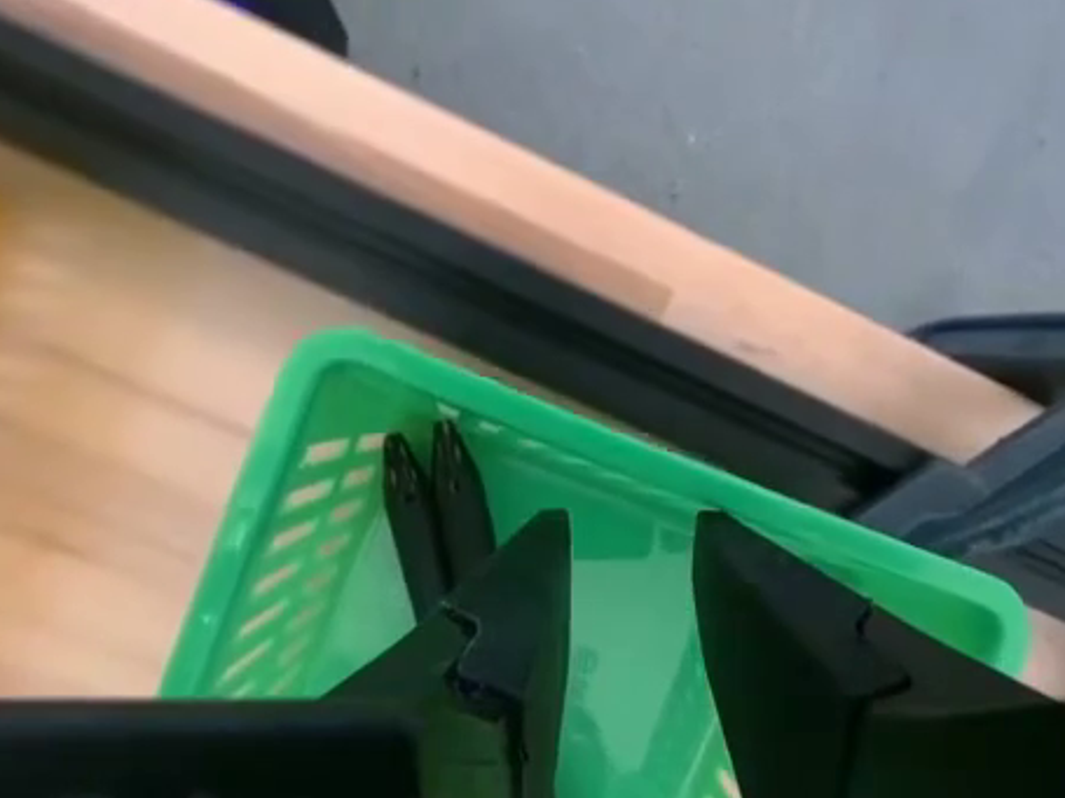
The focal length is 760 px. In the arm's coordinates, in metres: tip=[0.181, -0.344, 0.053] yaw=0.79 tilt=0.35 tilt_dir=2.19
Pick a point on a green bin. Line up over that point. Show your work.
Green bin: pixel (300, 611)
Spot straight below the gripper: (601, 492)
Gap right in the picture: about -0.057 m
Gap up in the picture: about -0.020 m
Picture right, in the arm's axes = (cos(yaw), sin(yaw)) = (cos(0.79), sin(0.79)) = (0.704, 0.710)
Picture up, in the arm's axes = (-sin(yaw), cos(yaw)) = (-0.710, 0.704)
Move = gap right * picture right + gap up * picture up = -0.057 * (0.704, 0.710) + (-0.020) * (-0.710, 0.704) = (-0.026, -0.055) m
Target = tip + move = (0.181, -0.344) + (-0.026, -0.055) = (0.155, -0.399) m
Distance to move = sqrt((-0.026)^2 + (-0.055)^2) = 0.061 m
Already lined up (within 0.02 m)? 0.061 >= 0.02, so no
